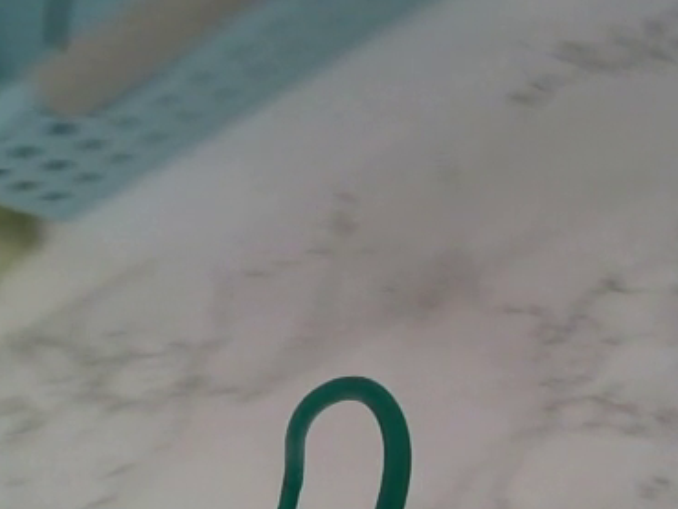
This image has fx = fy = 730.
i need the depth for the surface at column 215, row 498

24.7 centimetres.

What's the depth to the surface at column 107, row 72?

20.0 centimetres.

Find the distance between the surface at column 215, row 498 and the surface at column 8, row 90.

14.4 centimetres.

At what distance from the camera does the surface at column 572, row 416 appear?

21.4 centimetres.

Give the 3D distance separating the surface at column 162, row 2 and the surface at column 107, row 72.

2.4 centimetres.

